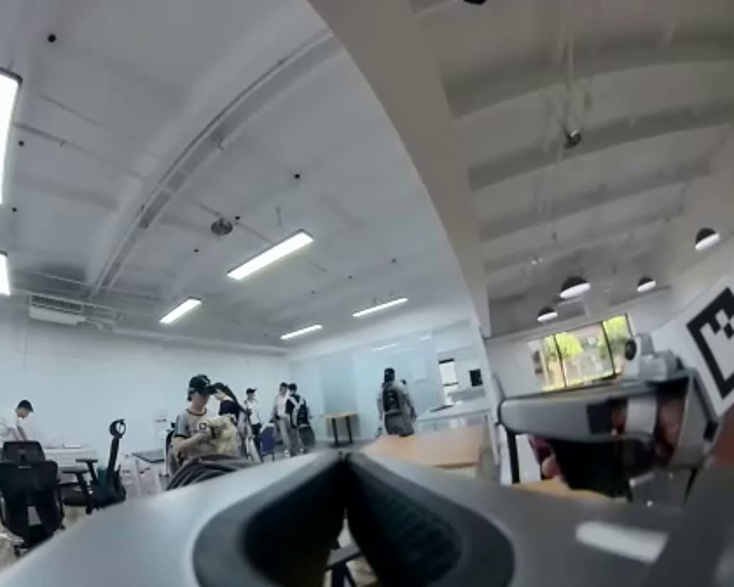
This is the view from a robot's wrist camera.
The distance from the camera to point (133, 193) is 83.1 in.
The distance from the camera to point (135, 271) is 137.0 in.
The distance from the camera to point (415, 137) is 38.1 in.
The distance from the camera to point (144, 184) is 81.2 in.
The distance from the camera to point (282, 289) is 221.0 in.
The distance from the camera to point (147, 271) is 141.6 in.
